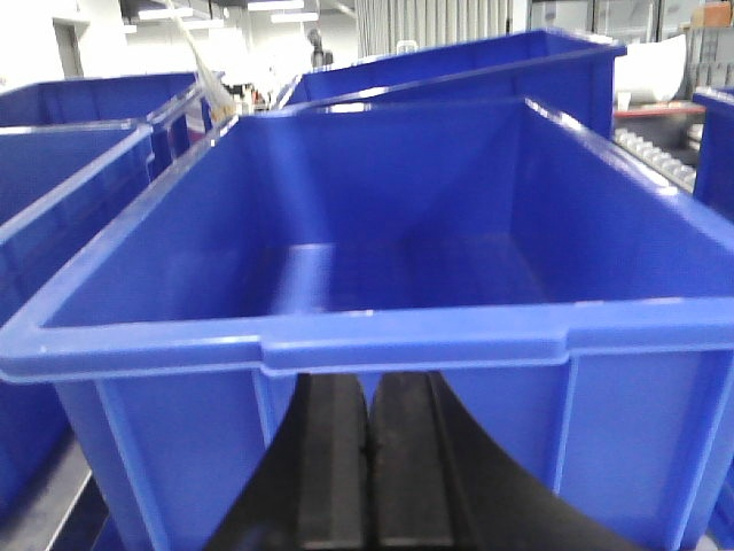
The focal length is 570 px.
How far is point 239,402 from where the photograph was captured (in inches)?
9.63

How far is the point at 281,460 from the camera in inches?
3.26

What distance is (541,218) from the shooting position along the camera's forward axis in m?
0.575

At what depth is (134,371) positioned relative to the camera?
22.3cm

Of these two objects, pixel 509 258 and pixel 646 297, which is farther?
pixel 509 258

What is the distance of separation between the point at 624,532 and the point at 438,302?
294 millimetres

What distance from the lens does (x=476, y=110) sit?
0.646 metres

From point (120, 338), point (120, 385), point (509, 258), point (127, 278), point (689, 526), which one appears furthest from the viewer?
point (509, 258)

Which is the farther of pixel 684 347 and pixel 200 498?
pixel 200 498

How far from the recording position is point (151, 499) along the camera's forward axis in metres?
0.279

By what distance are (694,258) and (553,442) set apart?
138 millimetres

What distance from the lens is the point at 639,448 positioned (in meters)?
0.265

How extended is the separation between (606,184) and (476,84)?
1.241 feet

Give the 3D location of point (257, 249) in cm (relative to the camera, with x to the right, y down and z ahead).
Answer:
(-12.8, -0.8, 66.9)

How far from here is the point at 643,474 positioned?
0.273 m

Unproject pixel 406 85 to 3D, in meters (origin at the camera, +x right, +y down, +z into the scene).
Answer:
(0.054, -0.229, 0.762)

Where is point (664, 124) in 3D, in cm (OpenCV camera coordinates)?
(64.2, -28.5, 123.5)

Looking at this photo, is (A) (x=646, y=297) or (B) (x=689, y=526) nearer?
(B) (x=689, y=526)

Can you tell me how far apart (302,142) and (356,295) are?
0.197 m

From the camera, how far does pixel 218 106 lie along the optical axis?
0.851 m

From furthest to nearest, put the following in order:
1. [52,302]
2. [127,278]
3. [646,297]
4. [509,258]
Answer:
[509,258], [646,297], [127,278], [52,302]

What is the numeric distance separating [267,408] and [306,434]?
0.161 m

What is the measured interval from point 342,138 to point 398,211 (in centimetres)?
11.2
